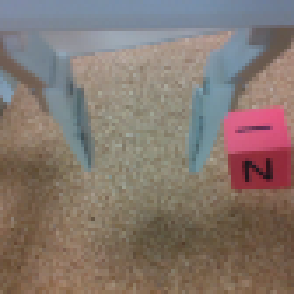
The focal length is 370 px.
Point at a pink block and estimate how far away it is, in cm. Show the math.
Location: (257, 141)
Endpoints: (257, 110), (257, 187)
Size in the image = 187 - 110 = 77 px
Real size ≈ 4.6 cm
Distance = focal length × real size / size in the image = 370 × 4.6 / 77 = 22.1 cm
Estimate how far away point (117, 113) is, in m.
0.31
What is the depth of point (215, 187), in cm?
23.6
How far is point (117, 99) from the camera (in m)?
0.32
